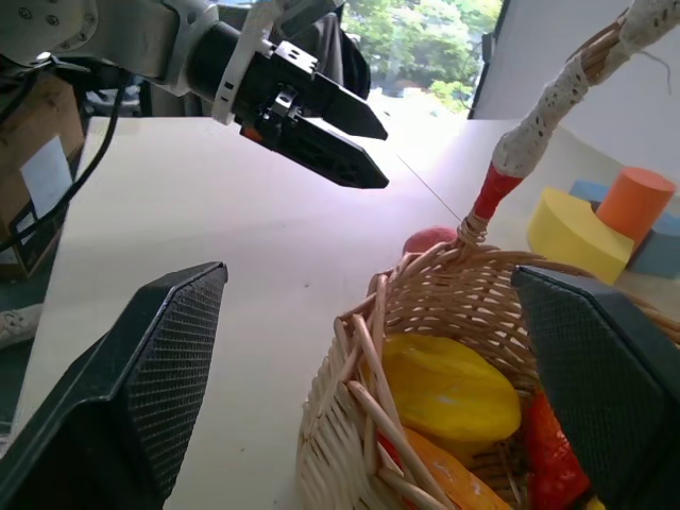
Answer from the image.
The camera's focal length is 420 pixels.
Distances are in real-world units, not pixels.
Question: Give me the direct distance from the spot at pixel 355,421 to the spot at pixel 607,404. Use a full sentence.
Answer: The Euclidean distance from the spot at pixel 355,421 to the spot at pixel 607,404 measures 3.5 inches.

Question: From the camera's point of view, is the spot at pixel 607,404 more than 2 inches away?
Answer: yes

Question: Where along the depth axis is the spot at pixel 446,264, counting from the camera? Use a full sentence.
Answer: The spot at pixel 446,264 is at a depth of 9.1 inches.

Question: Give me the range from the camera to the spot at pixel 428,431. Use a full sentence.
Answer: The depth at the spot at pixel 428,431 is 7.9 inches.

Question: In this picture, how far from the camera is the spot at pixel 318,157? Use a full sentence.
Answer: As far as I can tell, the spot at pixel 318,157 is 9.5 inches from the camera.

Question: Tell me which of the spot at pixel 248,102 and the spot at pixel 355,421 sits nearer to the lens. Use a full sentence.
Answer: In the depth comparison of the spot at pixel 248,102 and the spot at pixel 355,421, the closer one is the spot at pixel 355,421.

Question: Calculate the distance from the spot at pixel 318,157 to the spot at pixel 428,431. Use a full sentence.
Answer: The straight-line distance between the spot at pixel 318,157 and the spot at pixel 428,431 is 6.1 inches.

